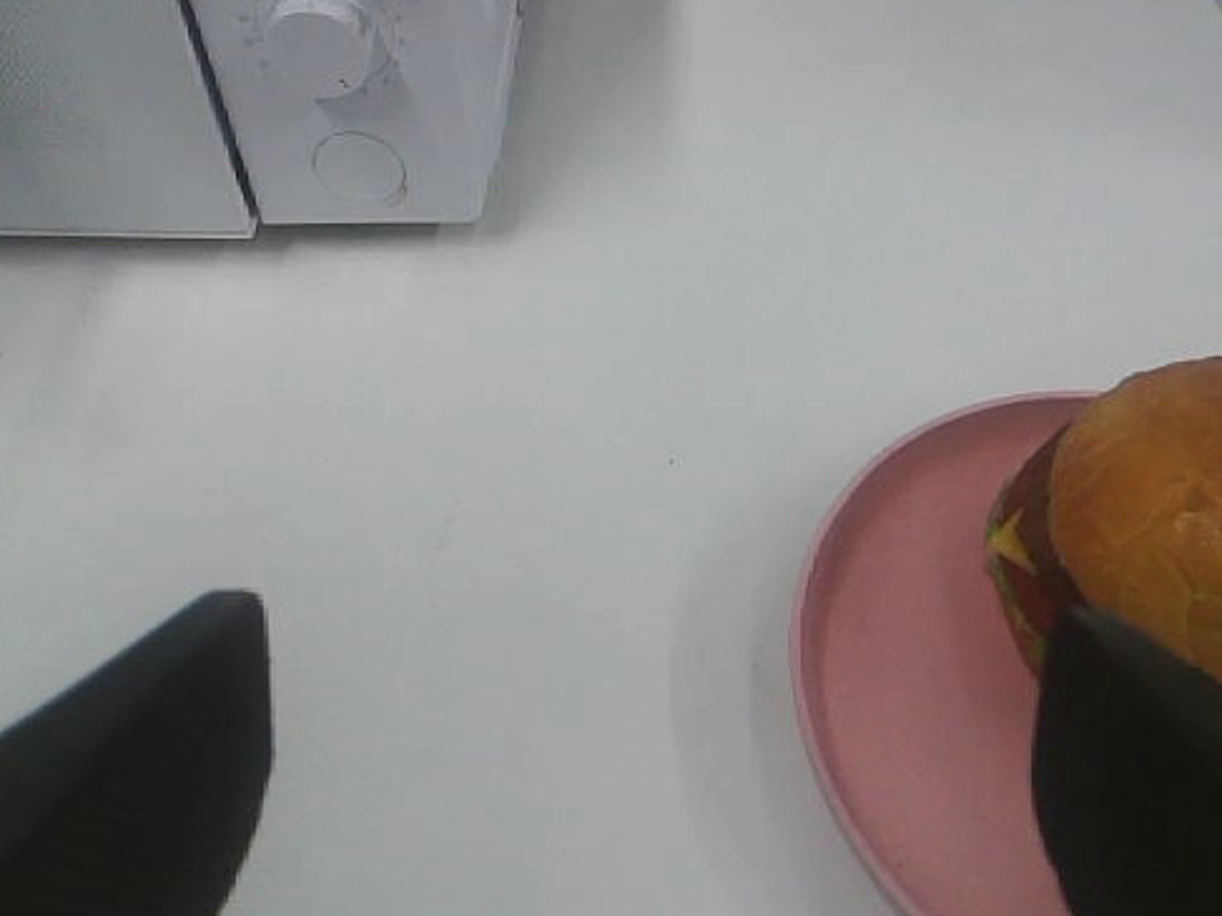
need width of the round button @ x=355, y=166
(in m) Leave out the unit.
0.036
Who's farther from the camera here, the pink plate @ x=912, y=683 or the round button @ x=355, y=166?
round button
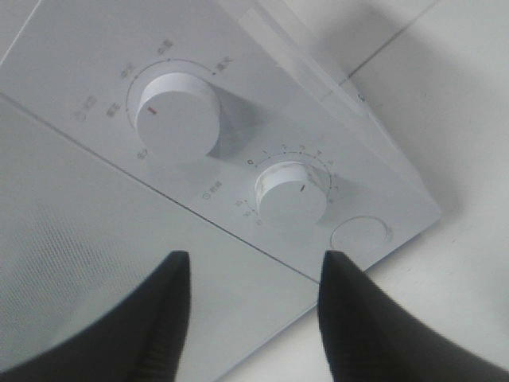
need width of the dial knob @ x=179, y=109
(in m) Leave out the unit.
0.036
